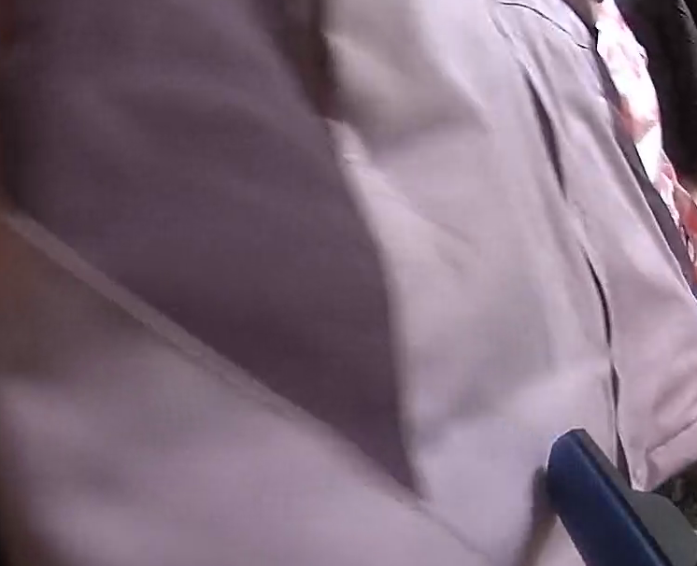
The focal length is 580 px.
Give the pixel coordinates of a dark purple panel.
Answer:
[164, 95]

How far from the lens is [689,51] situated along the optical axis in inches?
27.66

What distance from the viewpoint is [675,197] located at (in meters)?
0.726

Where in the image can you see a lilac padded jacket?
[454, 179]

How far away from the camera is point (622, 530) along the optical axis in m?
0.091

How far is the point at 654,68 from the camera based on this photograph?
0.743 meters

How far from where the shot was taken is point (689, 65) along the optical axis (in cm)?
71.1

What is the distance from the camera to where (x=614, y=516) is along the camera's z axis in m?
0.096
